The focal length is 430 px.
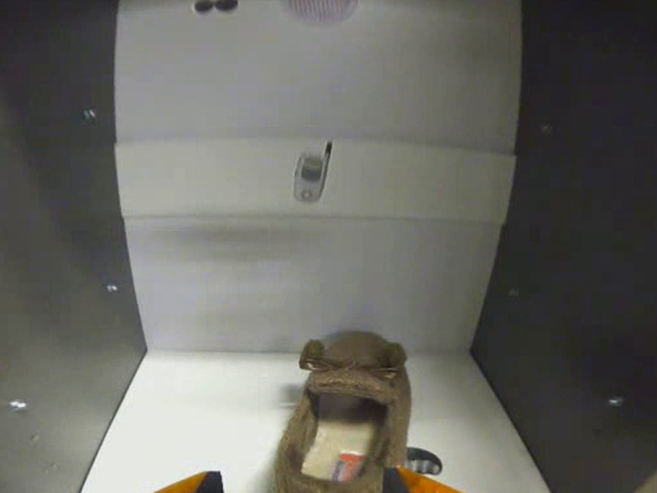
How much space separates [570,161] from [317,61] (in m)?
0.207

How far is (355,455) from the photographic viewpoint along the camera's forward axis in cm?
27.3

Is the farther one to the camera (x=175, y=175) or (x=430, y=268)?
(x=430, y=268)

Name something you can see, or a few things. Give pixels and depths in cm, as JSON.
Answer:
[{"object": "brown fuzzy shoe", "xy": [340, 448], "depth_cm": 28.1}, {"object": "pale crossbar", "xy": [194, 178], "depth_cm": 33.9}, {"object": "open shoe cabinet", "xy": [313, 73], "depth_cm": 31.7}, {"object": "small metal fitting", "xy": [313, 170], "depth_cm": 34.6}]

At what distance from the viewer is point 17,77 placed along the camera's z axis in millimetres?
170

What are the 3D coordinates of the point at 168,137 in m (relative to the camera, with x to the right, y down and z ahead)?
(-0.128, -0.106, 0.324)

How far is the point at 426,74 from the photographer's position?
321mm

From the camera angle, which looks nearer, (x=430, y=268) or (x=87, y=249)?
(x=87, y=249)

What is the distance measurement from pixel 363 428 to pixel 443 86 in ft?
1.059

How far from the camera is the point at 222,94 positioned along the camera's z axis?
316 millimetres

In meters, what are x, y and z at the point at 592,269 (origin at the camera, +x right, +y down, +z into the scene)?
(0.172, 0.011, 0.241)

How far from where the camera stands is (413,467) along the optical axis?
26.6 centimetres

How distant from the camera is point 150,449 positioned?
10.44 inches

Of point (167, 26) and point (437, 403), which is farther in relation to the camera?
point (437, 403)

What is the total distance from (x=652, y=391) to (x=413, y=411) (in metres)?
0.208

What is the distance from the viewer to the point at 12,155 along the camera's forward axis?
0.179m

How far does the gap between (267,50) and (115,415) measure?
1.189ft

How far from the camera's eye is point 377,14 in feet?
0.984
